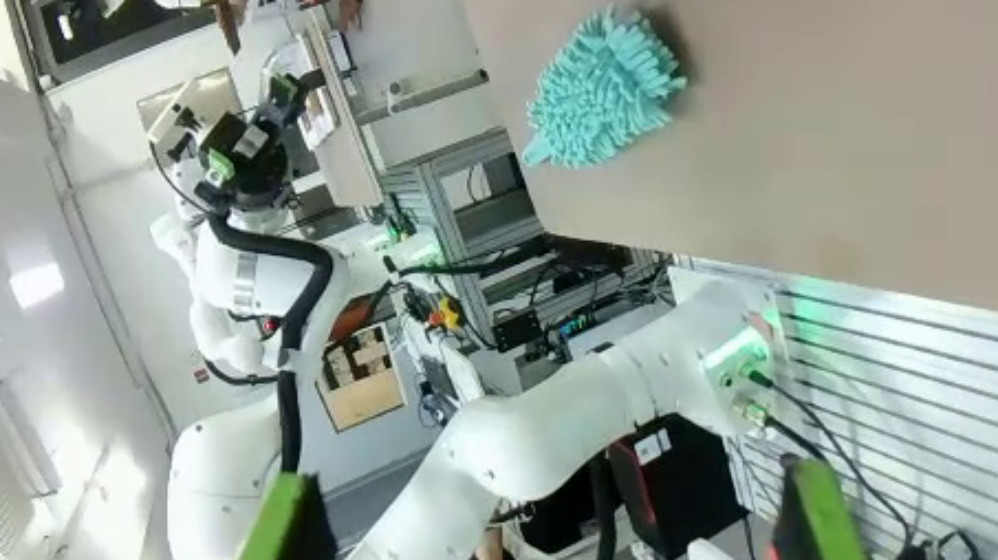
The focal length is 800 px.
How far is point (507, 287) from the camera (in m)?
2.20
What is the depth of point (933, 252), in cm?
46.9
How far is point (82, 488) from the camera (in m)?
2.96
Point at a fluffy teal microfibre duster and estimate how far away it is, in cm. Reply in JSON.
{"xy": [609, 87], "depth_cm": 68.0}
